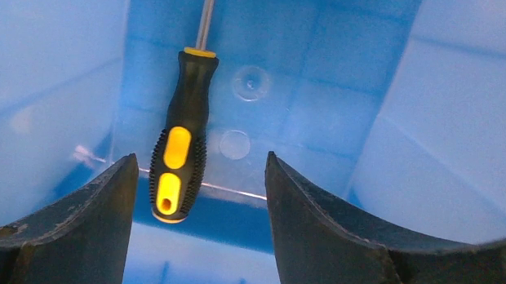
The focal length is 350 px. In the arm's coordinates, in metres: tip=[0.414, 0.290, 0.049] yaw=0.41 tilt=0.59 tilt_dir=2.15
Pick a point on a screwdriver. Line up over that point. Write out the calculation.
Screwdriver: pixel (179, 158)
Spot straight below the gripper: (205, 149)
Error right in the picture ≈ -0.012 m
Error up in the picture ≈ -0.002 m
Picture right, in the arm's axes = (cos(yaw), sin(yaw)) = (cos(0.41), sin(0.41)) = (0.917, 0.399)
Picture up, in the arm's axes = (-sin(yaw), cos(yaw)) = (-0.399, 0.917)
Move = error right × picture right + error up × picture up = -0.012 × (0.917, 0.399) + (-0.002) × (-0.399, 0.917) = (-0.010, -0.007) m
Goal = tip + move = (0.414, 0.290) + (-0.010, -0.007) = (0.404, 0.283) m
Distance to move = √((-0.010)² + (-0.007)²) = 0.012 m
Lined up before the move (within 0.02 m)? 0.012 < 0.02, so yes
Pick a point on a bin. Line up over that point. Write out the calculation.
Bin: pixel (378, 42)
Spot straight below the gripper: (205, 149)
Error right in the picture ≈ 0.077 m
Error up in the picture ≈ 0.051 m
Picture right, in the arm's axes = (cos(yaw), sin(yaw)) = (cos(0.41), sin(0.41)) = (0.917, 0.399)
Picture up, in the arm's axes = (-sin(yaw), cos(yaw)) = (-0.399, 0.917)
Move = error right × picture right + error up × picture up = 0.077 × (0.917, 0.399) + 0.051 × (-0.399, 0.917) = (0.050, 0.077) m
Goal = tip + move = (0.414, 0.290) + (0.050, 0.077) = (0.464, 0.367) m
Distance to move = √(0.050² + 0.077²) = 0.092 m
Lined up before the move (within 0.02 m)? 0.092 ≥ 0.02, so no
